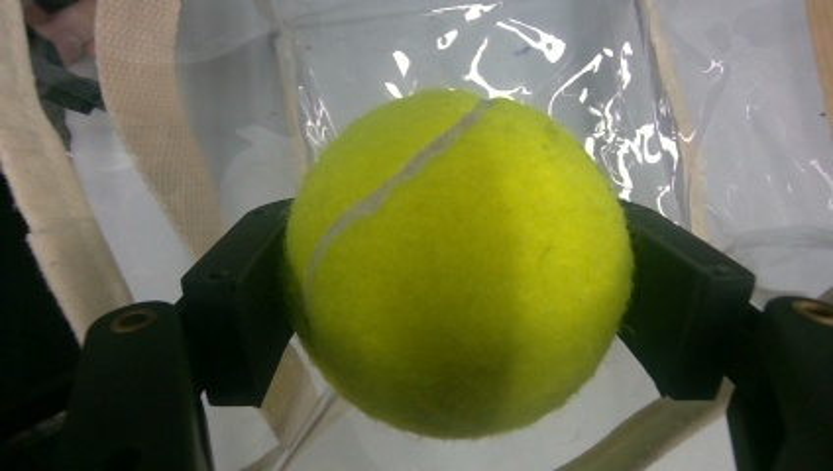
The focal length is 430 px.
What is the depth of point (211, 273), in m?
0.072
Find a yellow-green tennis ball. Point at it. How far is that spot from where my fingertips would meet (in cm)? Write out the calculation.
Where the fingertips would meet: pixel (449, 260), depth ≈ 11.2 cm
Yellow-green tennis ball: pixel (460, 258), depth ≈ 6.8 cm
Forward = object depth - fingertip depth = 6.8 - 11.2 = -4.4 cm
Right of the fingertips ≈ -0.2 cm
Down from the fingertips ≈ -0.3 cm
Total distance = √(forward² + right² + down²) = √((-4.4)² + (-0.2)² + (-0.3)²) = 4.4 cm
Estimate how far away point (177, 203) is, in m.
0.129
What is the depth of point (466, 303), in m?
0.067
